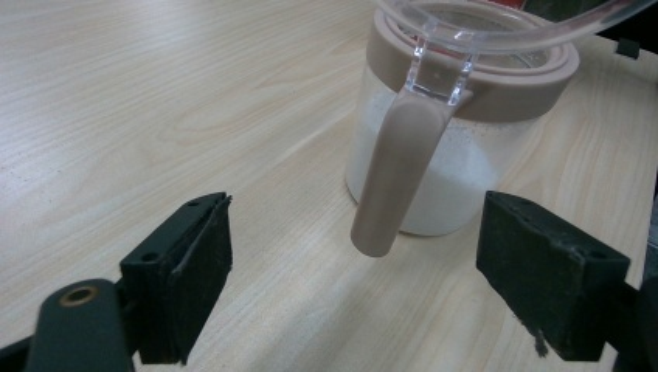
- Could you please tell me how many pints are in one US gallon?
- Eight pints
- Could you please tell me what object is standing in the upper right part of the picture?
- It is a jar with a beige rim and handle, holding something white.
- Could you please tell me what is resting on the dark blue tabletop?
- The tabletop is actually pale wood-grain rather than dark blue, and a container with a handle is resting on it.
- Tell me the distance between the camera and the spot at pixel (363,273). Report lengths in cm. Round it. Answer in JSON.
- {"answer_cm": 16}
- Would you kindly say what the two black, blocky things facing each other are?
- The gripper's fingers
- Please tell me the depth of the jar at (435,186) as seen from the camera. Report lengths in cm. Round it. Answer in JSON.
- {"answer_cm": 15}
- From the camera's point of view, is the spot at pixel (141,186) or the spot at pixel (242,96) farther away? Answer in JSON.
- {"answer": "spot at pixel (242,96)"}
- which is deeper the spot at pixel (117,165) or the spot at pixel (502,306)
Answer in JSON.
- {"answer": "spot at pixel (117,165)"}
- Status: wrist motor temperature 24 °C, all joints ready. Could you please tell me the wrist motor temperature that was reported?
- The reported wrist motor temperature is 24 °C.
